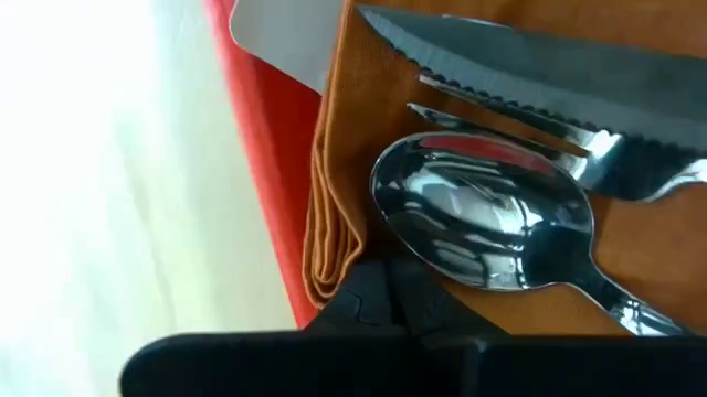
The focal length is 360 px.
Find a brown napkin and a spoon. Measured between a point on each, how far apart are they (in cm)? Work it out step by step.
Brown napkin: pixel (381, 83), depth ≈ 9.7 cm
Spoon: pixel (485, 225), depth ≈ 9.7 cm
Offset in the image plane ≈ 4.8 cm
Depth offset = 9.7 - 9.7 = 0.0 cm
Total distance = √(offset in the image plane² + depth offset²) = √(4.8² + 0.0²) = 4.8 cm
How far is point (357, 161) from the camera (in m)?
0.10
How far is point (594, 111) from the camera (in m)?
0.08
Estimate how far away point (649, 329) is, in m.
0.09
